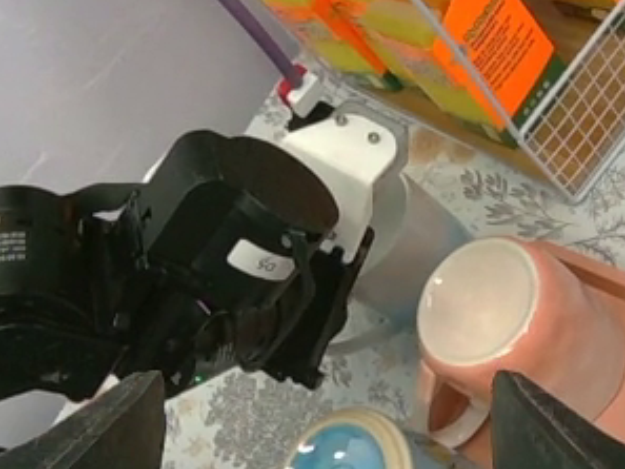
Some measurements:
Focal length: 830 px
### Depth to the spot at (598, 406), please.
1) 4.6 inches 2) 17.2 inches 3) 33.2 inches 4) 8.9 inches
2

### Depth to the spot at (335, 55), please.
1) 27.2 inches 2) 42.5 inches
1

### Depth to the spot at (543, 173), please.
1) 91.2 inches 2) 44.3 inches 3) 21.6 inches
3

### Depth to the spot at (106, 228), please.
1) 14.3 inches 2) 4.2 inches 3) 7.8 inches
1

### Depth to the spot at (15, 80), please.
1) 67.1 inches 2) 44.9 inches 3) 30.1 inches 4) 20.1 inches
3

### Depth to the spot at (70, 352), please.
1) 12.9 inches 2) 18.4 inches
1

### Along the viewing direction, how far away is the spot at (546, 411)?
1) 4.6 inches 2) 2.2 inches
1

